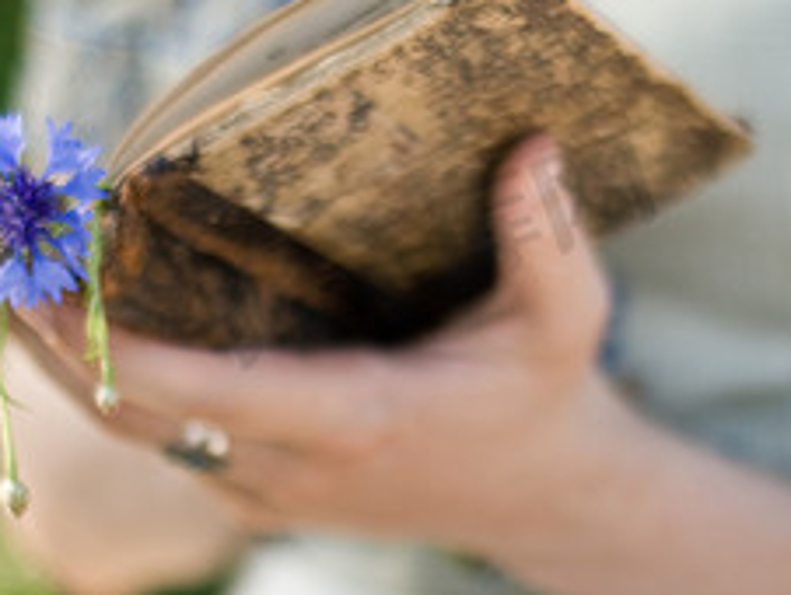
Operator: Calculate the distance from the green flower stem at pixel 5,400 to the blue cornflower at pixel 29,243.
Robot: 3.5 cm
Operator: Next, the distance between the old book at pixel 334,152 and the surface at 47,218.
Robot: 7.2 cm
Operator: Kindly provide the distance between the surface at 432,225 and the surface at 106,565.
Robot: 23.5 cm
